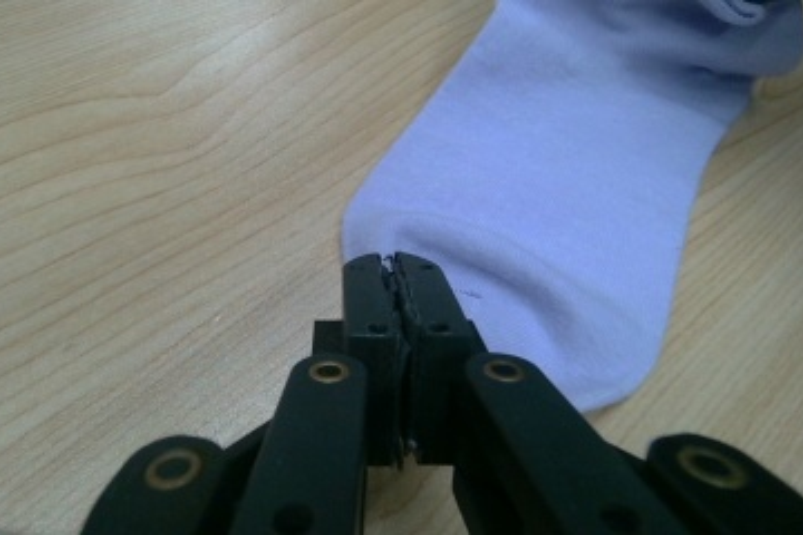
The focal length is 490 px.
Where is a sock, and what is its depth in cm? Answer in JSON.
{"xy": [531, 183], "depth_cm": 12.5}
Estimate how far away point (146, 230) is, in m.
0.124
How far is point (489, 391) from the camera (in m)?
0.066
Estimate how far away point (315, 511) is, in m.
0.049
